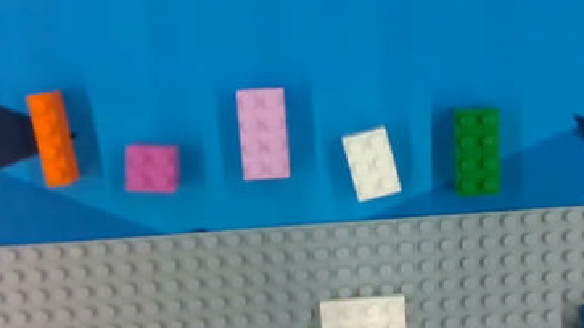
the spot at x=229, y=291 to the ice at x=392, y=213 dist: No ice in view.
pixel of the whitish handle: Not visible.
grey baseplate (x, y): x=507, y=291
